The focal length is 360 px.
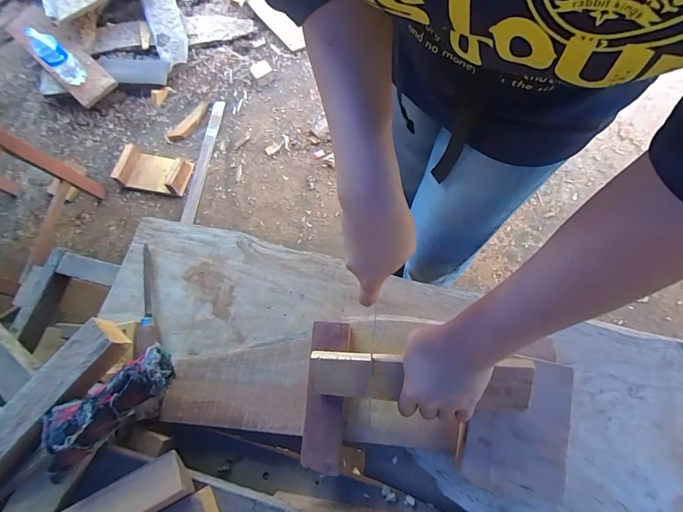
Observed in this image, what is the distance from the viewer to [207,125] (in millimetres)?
1508

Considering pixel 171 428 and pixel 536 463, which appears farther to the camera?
pixel 171 428

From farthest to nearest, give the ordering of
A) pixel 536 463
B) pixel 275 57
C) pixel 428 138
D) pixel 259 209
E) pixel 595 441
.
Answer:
pixel 275 57 > pixel 259 209 > pixel 428 138 > pixel 595 441 > pixel 536 463

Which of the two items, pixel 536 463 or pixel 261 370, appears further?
pixel 261 370

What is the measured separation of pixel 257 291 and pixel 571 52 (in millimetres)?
471

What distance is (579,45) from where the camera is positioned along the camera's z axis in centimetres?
17.8

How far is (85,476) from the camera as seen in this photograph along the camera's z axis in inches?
17.40

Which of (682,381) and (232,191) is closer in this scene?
(682,381)

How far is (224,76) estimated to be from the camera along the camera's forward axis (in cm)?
157.2

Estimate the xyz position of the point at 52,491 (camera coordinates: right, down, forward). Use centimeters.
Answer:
(-34.1, 27.9, 43.0)

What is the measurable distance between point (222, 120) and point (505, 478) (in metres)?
1.524

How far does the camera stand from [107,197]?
1.423 meters

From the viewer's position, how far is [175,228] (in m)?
0.604

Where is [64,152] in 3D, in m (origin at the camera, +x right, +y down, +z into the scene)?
(-1.182, -0.443, 1.554)

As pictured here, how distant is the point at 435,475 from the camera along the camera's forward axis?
1.516ft

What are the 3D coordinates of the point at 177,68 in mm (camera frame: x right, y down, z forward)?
(-718, -823, 1595)

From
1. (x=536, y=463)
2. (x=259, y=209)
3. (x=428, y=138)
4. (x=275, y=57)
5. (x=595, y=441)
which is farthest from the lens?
(x=275, y=57)

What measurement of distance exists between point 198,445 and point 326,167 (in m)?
1.054

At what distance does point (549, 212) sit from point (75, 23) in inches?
85.41

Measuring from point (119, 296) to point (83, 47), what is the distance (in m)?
1.658

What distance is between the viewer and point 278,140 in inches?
56.24

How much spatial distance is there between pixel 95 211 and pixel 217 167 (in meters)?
0.512

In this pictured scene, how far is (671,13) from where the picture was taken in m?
0.151
